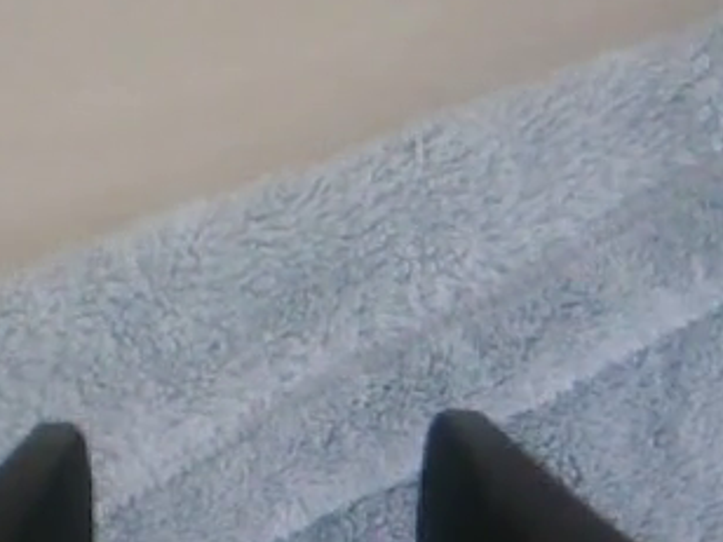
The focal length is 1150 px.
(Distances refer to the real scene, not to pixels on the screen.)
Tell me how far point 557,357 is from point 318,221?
0.050 metres

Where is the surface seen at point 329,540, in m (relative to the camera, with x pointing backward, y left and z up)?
(-0.207, 0.006, -0.048)

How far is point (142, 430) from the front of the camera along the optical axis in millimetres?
207

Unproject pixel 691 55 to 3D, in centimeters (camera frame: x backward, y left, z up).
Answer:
(-22.1, -6.1, 4.0)

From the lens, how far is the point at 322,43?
0.221 metres

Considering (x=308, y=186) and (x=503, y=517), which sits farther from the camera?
(x=308, y=186)

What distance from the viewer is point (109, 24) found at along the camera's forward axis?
0.723ft

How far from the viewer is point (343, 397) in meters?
0.211

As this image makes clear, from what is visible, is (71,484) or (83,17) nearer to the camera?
(71,484)

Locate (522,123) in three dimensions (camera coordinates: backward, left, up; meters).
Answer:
(-0.218, -0.030, 0.028)

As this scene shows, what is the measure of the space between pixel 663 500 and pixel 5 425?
0.118 metres

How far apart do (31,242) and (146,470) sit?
4.8cm

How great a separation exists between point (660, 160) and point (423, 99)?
4.4cm

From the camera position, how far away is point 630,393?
0.694ft

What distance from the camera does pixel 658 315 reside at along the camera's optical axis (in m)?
0.214

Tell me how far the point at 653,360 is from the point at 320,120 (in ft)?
0.244

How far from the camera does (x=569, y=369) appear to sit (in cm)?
21.2

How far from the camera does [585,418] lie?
211 millimetres

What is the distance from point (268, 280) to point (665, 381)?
73mm

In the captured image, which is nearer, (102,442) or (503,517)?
(503,517)

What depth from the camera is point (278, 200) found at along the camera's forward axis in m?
0.216
